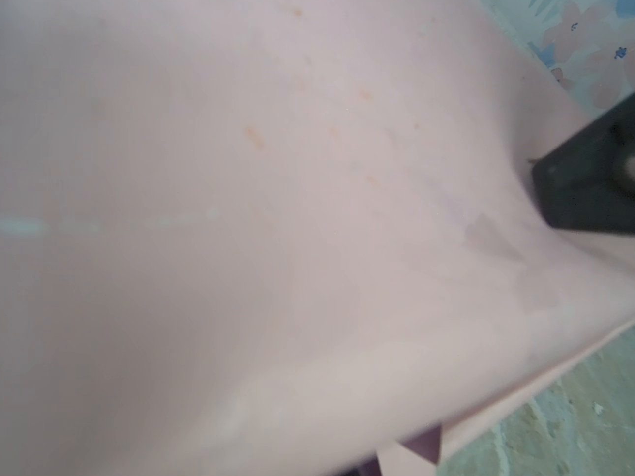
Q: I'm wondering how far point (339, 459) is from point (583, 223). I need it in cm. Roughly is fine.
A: 7cm
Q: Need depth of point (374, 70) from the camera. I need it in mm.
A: 64mm
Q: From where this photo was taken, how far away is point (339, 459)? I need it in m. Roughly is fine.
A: 0.07m
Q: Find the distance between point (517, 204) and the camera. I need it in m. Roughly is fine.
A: 0.07m
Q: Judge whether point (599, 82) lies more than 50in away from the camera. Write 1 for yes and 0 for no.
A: 0
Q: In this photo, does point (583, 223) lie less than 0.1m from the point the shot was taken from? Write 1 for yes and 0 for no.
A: 1
